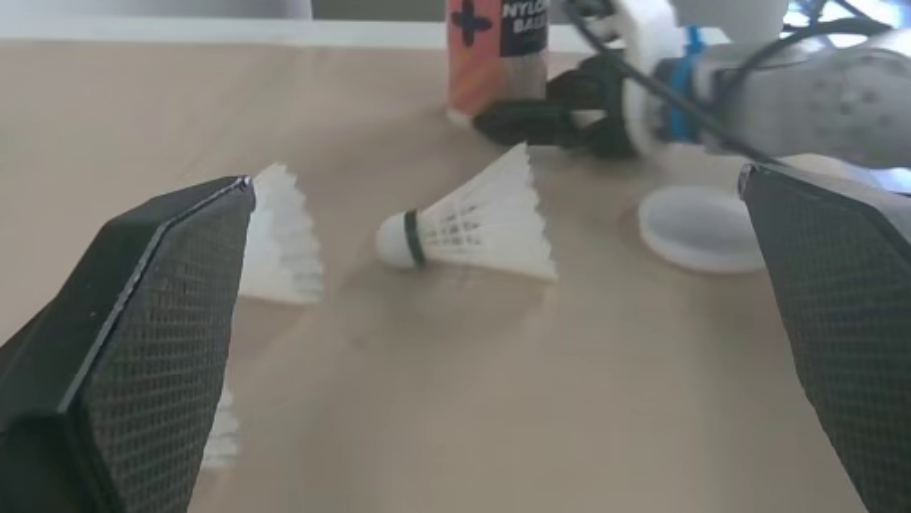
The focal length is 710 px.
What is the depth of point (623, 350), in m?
0.27
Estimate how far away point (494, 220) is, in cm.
30.8
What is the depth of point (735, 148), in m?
0.35
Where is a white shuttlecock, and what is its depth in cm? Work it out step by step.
Pixel: (487, 225)
Edge pixels: (379, 250), (536, 212)
Size in the image = √((536 - 379)² + (250 - 212)²) = 162 px
Physical size ≈ 7.3 cm
Distance from the camera = focal length · physical size / size in the image = 710 · 7.3 / 162 = 32.0 cm
